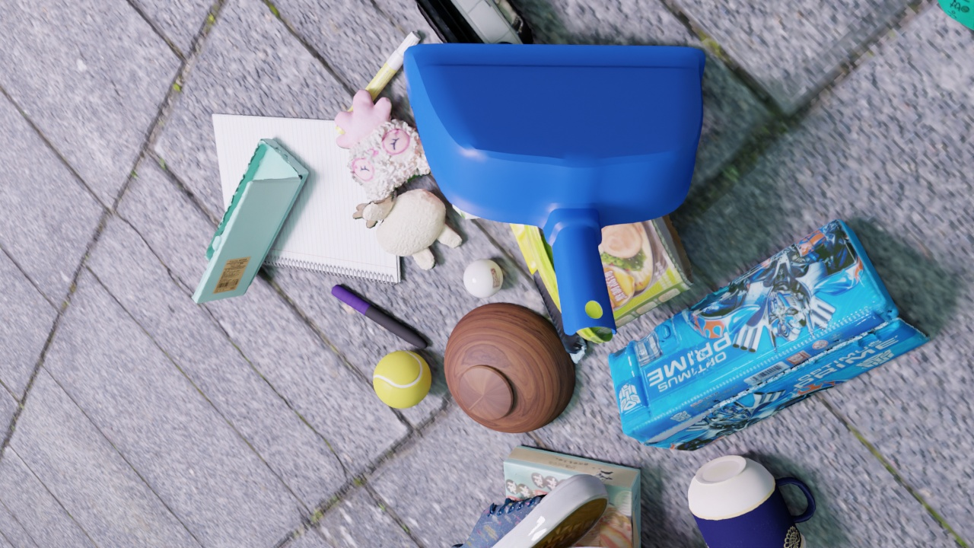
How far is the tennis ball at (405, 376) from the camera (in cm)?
78.6
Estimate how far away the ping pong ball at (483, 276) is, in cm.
71.0
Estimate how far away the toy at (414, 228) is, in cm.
71.9
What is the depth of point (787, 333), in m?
0.570
